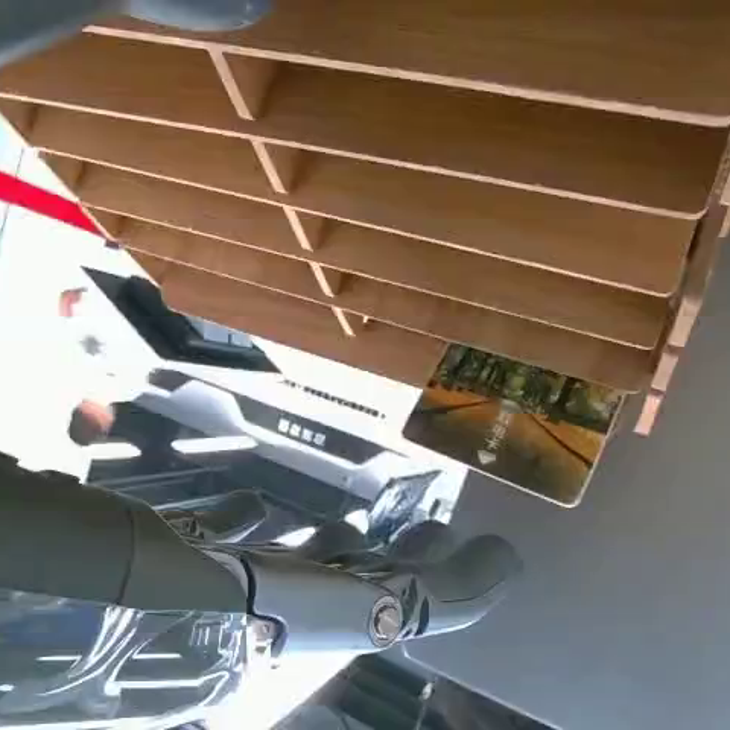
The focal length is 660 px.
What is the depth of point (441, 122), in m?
0.14
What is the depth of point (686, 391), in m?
0.27
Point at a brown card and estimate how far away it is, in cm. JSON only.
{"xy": [519, 418], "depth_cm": 19.2}
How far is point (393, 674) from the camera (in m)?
3.44
